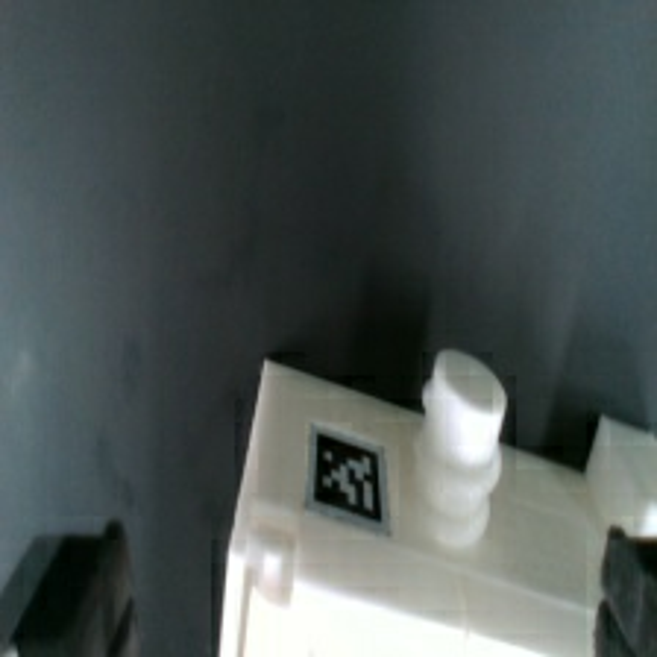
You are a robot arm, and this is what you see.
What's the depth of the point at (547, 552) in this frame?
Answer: 0.139m
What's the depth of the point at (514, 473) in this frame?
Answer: 0.160m
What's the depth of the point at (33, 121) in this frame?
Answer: 0.148m
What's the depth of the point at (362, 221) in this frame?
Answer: 0.153m
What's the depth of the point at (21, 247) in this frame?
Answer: 0.158m
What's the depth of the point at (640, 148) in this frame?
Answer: 0.146m
